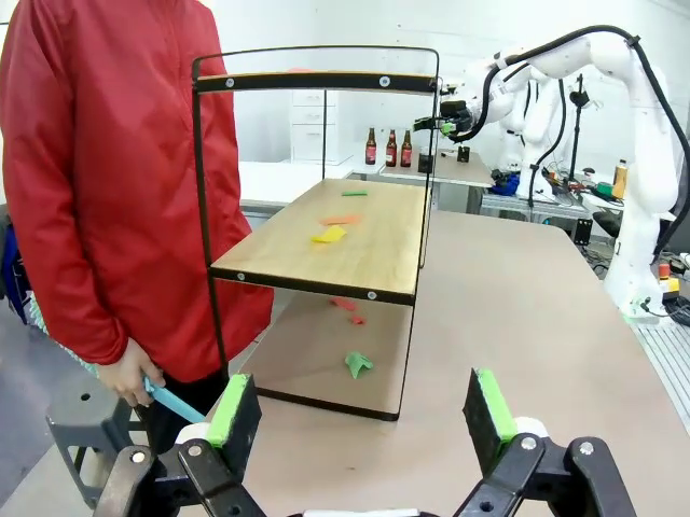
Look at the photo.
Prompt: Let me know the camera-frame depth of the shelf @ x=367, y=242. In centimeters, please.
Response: approx. 44 cm

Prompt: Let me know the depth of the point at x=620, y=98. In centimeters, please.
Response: approx. 287 cm

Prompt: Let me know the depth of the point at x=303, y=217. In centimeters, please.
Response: approx. 51 cm

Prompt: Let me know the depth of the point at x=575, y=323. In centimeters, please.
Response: approx. 58 cm

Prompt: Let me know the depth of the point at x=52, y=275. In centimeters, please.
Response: approx. 41 cm

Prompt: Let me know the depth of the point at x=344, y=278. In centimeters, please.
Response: approx. 36 cm

